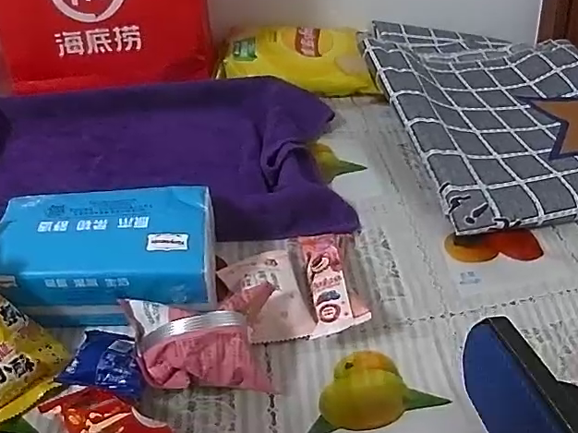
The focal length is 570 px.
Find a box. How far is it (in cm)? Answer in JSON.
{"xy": [65, 259], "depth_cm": 35.4}
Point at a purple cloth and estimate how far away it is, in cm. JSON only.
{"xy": [234, 138], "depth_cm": 55.1}
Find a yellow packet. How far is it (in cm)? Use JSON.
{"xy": [316, 59], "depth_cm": 61.6}
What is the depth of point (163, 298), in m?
0.355
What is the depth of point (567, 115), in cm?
51.0
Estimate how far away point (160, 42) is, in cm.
58.0
